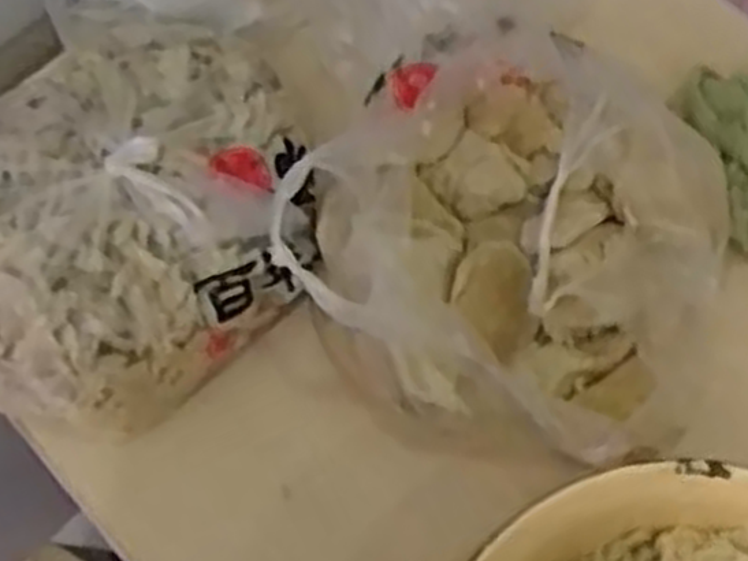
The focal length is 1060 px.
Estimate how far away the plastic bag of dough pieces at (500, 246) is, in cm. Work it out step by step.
Endpoints: (270, 246), (727, 246)
Real size ≈ 26.0 cm
Size in pixels = 727 - 270 = 457 px
Distance = focal length * real size / size in pixels = 1060 * 26.0 / 457 = 60.3 cm
